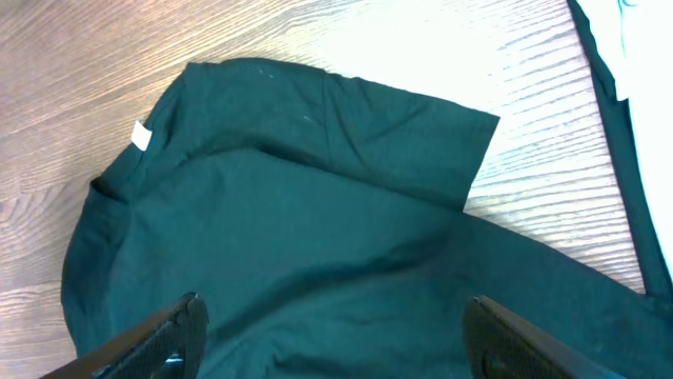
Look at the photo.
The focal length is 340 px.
The image puts point x=629, y=101 at a depth of 26.5 cm.
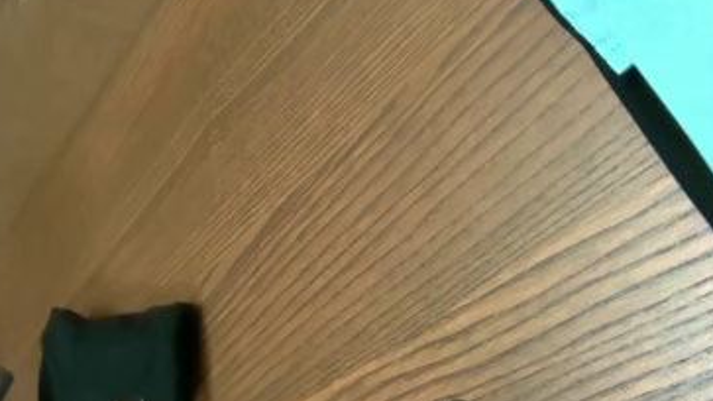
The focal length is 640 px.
The image puts point x=657, y=134 at a depth of 27.1 cm.
